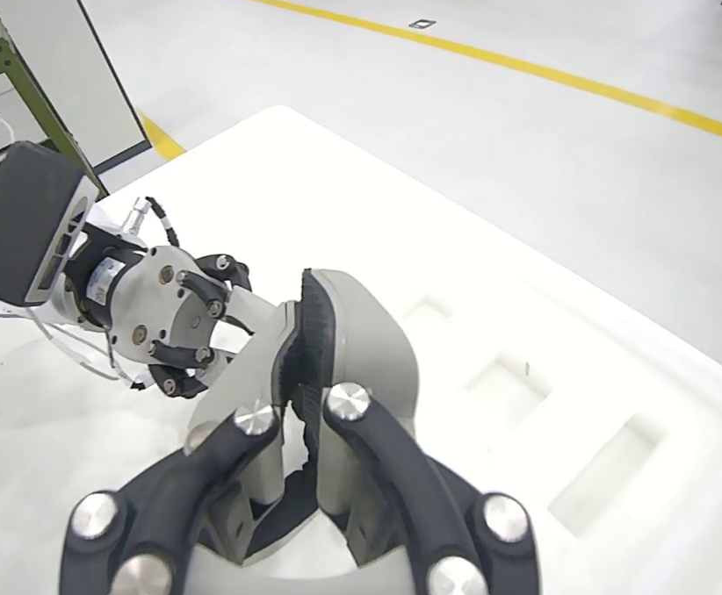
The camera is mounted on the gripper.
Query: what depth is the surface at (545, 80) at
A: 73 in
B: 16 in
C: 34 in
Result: A
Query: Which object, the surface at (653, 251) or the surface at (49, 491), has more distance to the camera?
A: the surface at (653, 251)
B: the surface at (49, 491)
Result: A
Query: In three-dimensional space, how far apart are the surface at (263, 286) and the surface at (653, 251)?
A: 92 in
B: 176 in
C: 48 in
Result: C
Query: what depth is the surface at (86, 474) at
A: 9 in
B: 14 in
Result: B
